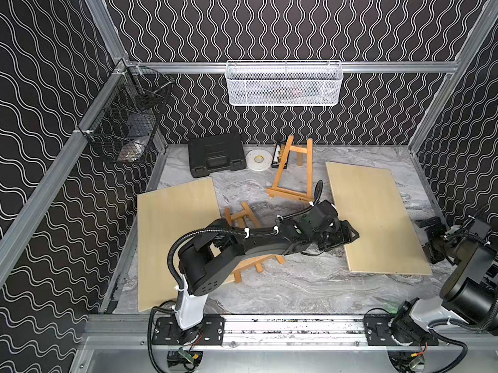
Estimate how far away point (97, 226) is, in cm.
81.9
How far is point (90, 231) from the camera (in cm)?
79.0
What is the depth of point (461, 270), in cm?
47.8
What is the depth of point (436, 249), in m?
0.796
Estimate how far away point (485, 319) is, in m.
0.408
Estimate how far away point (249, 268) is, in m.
0.870
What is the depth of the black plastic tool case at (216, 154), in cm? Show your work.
Physical size ≈ 23.1 cm
Edge pixels: (190, 159), (243, 149)
Size in the image = √((243 - 190)² + (159 - 149)²) = 54 px
Focal length ≈ 260 px
Depth = focal length × physical size / size in the image = 260 × 23.1 / 54 = 111.2 cm
